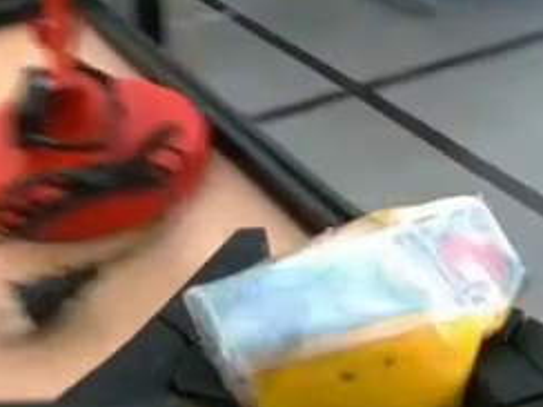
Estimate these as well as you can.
How far is pixel (426, 30) from where the picture was taken?
[a] 2.76 metres [b] 1.90 metres [c] 1.31 metres [d] 4.01 metres
[a]

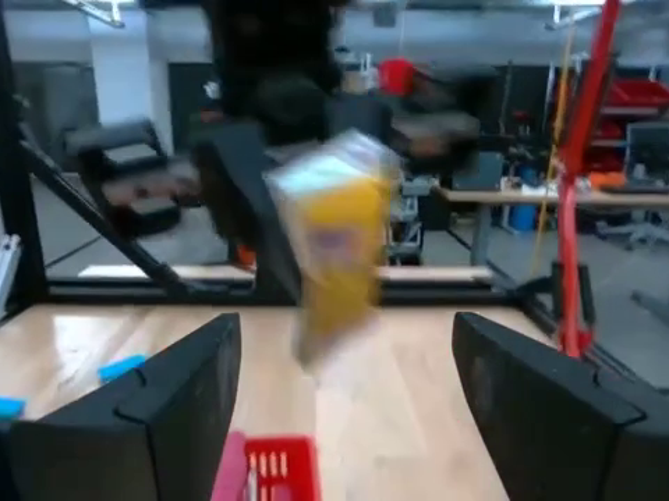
How far is pixel (195, 92) from where the picture was taken?
[a] 4.41 metres [b] 2.03 metres
[a]

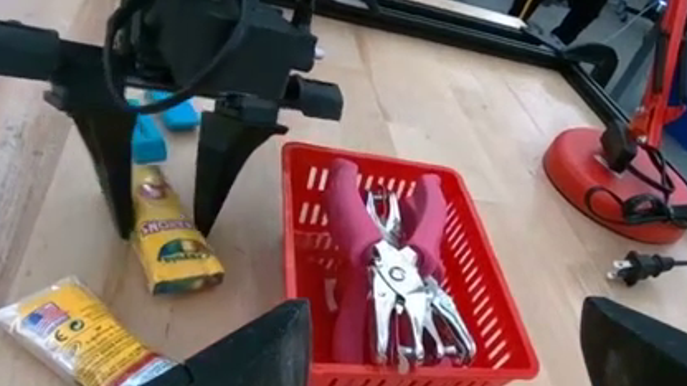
How far is pixel (400, 111) from where the picture was taken?
[a] 0.31 metres [b] 0.50 metres
[b]

